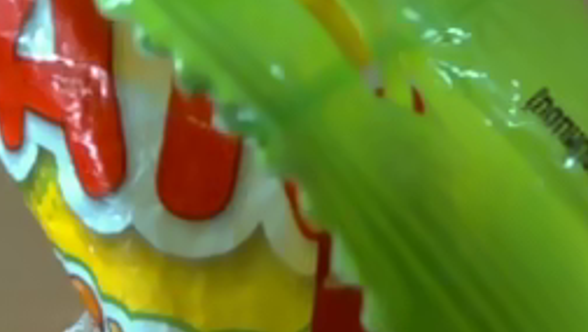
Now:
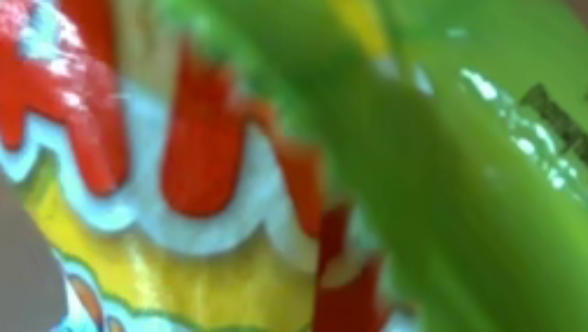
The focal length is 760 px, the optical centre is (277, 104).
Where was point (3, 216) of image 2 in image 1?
out of view
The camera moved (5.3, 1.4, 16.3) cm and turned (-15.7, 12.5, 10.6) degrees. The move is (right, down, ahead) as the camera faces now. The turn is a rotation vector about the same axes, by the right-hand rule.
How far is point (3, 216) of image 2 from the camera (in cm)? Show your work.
Match in image 1: out of view, so can't triangulate
Depth ≈ 32.9 cm
